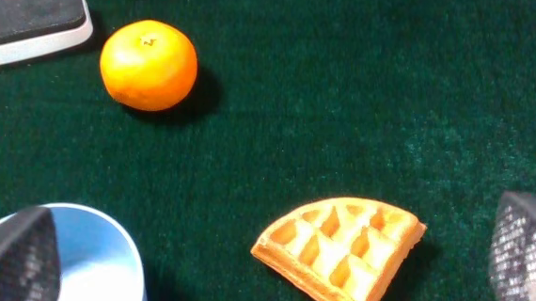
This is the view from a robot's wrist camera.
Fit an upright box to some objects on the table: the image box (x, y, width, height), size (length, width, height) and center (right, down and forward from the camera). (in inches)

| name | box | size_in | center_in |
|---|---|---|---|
| orange tangerine | [100, 20, 97, 91] | [2.8, 2.4, 2.2] | [-3.7, -2.4, 17.8] |

